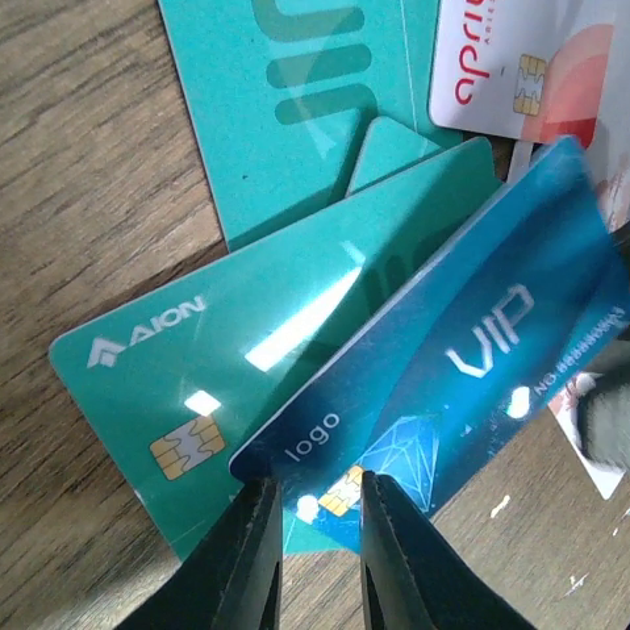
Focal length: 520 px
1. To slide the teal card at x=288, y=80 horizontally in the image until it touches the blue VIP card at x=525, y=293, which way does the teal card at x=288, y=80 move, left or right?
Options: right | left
right
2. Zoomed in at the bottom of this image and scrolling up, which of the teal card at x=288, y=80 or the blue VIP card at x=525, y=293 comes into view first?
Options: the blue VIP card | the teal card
the blue VIP card
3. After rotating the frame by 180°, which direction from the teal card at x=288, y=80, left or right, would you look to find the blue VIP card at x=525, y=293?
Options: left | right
left
